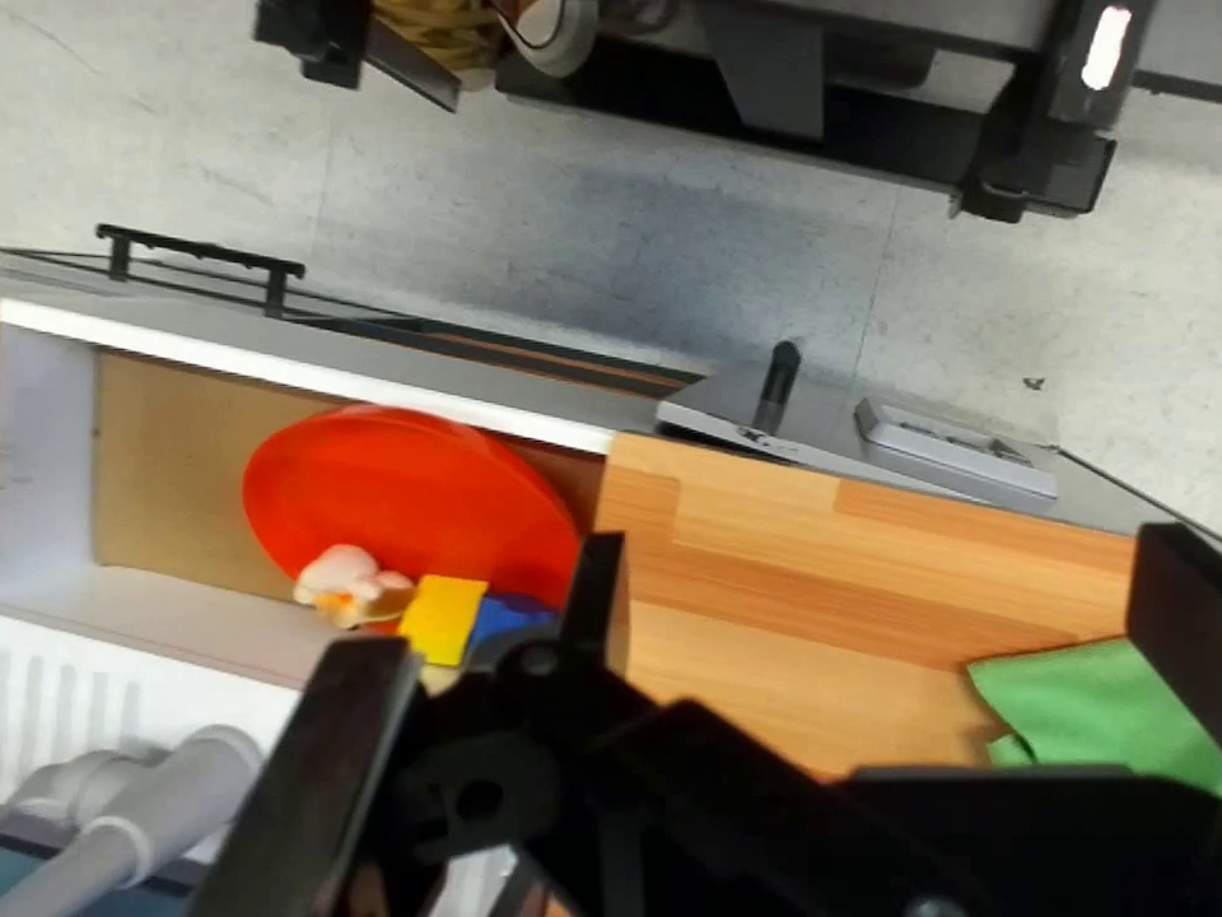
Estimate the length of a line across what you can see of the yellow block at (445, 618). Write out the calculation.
Physical span ~ 4.0 cm
Endpoints: (410, 604), (473, 629)
Span in the image = sqrt((473 - 410)**2 + (629 - 604)**2) = 68 px
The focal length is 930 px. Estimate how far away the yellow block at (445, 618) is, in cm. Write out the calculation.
Depth = focal length * physical span / span in the image = 930 * 4.0 / 68 = 54.7 cm
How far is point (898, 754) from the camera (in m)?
0.436
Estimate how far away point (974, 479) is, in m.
0.497
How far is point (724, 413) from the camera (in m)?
0.462
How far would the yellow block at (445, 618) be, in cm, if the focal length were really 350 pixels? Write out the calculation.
Depth = focal length * physical span / span in the image = 350 * 4.0 / 68 = 20.6 cm
